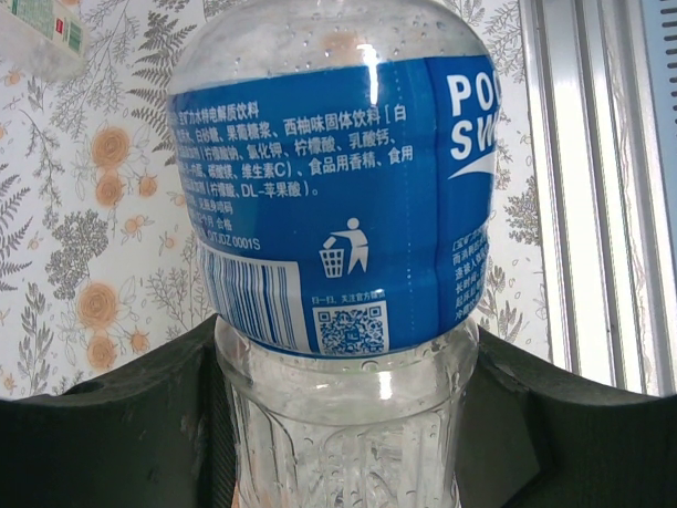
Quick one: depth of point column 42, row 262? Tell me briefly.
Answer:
0.403 m or so.
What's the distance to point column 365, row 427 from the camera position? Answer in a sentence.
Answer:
It's 0.079 m away.
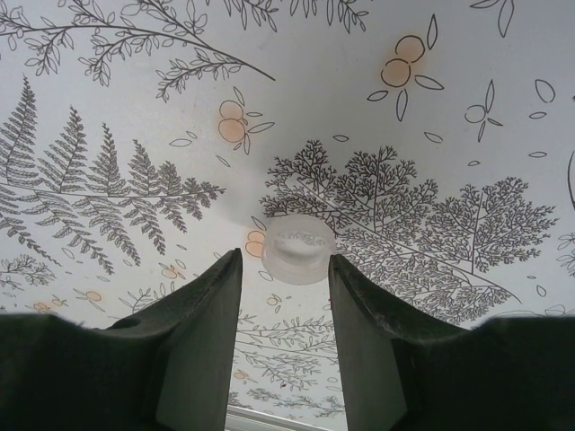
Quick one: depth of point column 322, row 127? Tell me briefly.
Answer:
0.129 m or so.
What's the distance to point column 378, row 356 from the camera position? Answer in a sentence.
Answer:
It's 0.066 m away.
